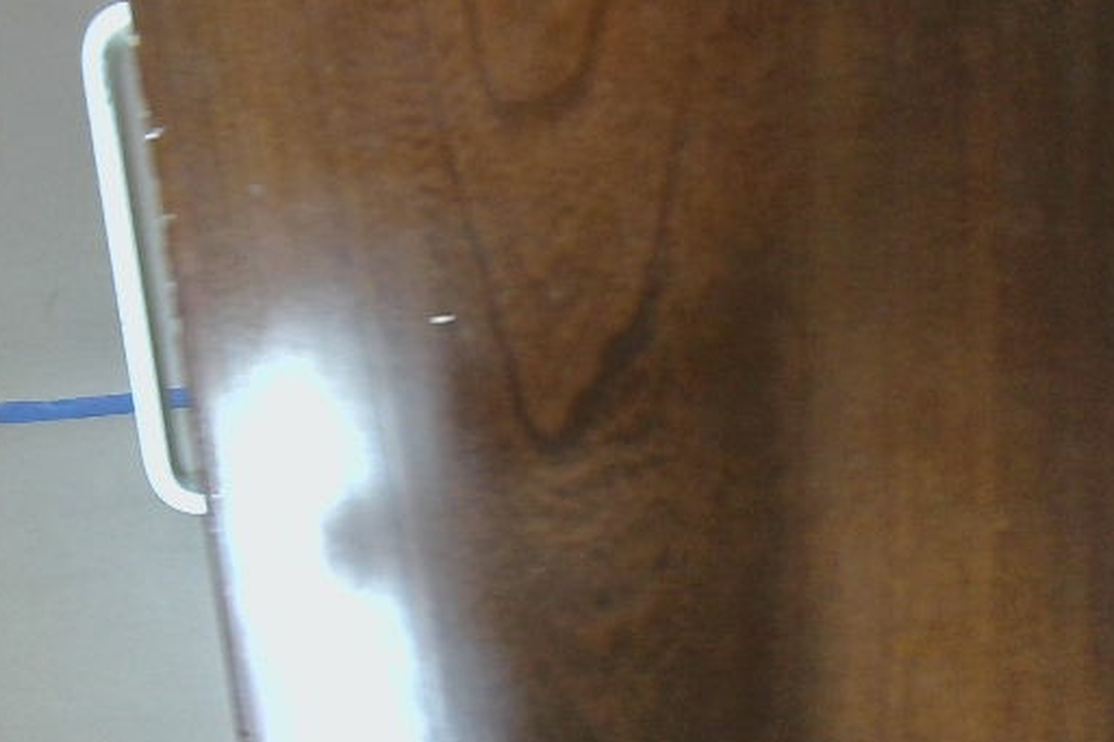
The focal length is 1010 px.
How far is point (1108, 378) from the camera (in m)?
0.269
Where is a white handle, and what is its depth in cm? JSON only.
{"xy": [107, 35], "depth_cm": 31.8}
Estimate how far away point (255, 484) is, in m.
0.283
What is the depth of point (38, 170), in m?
0.482
